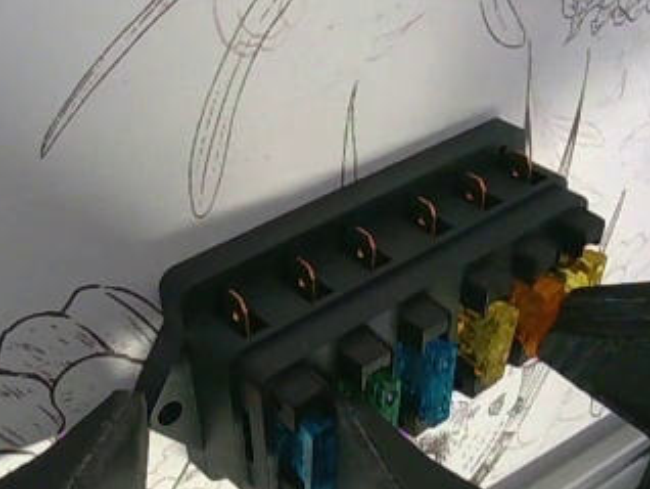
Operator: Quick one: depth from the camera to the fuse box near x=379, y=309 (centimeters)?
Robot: Approximately 14.6 cm.
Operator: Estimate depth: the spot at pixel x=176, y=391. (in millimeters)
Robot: Maybe 148 mm.
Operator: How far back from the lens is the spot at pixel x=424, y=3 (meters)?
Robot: Approximately 0.160 m.
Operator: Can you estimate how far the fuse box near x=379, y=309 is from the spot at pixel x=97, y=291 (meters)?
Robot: Roughly 0.050 m in a straight line.
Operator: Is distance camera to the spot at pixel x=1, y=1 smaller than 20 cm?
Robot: Yep
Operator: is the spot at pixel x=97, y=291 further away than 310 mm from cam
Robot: Nope
